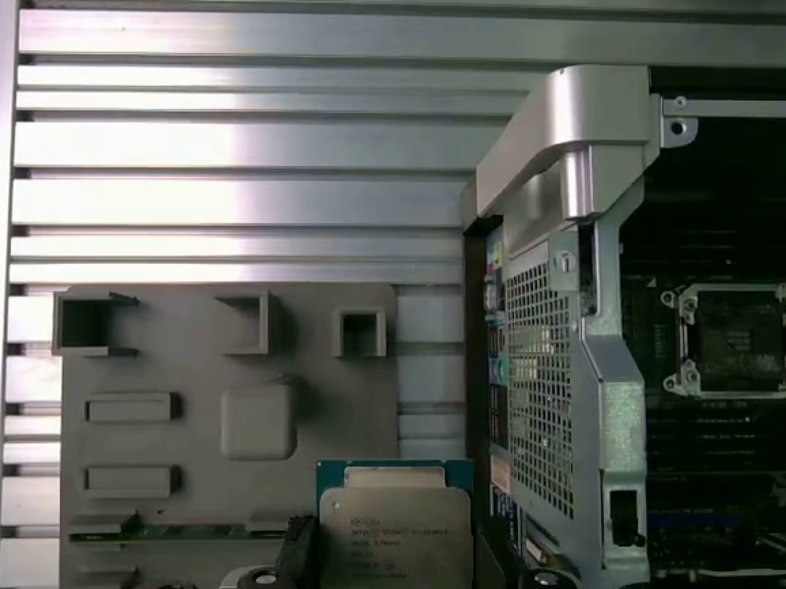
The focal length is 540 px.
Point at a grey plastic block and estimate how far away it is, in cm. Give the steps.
Position in the image: (106, 407)
Endpoints: (84, 408), (177, 408)
Span in pixels = 177 − 84 = 93 px
Real span ≈ 5.8 cm
Distance = focal length × real span / span in pixels = 540 × 5.8 / 93 = 33.7 cm
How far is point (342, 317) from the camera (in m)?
0.32
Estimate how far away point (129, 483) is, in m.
0.33
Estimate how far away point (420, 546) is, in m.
0.15
